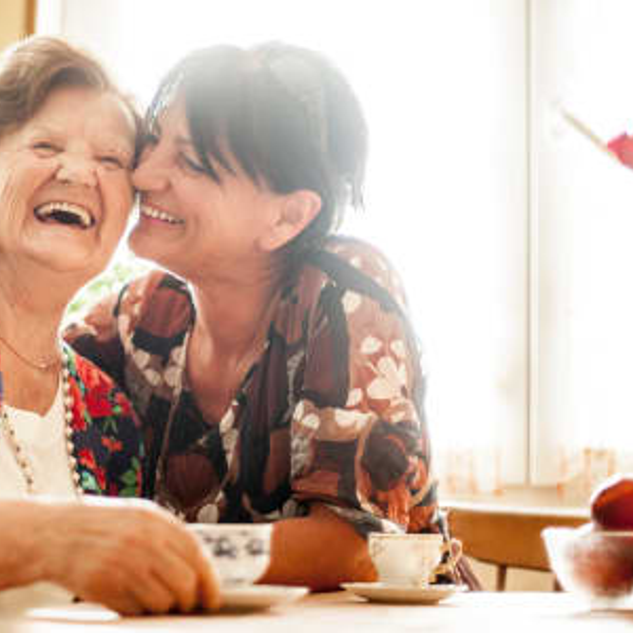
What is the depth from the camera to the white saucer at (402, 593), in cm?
123.3
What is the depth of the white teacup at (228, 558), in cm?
103.8
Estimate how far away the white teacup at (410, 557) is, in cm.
126.7
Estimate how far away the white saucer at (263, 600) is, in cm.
106.8
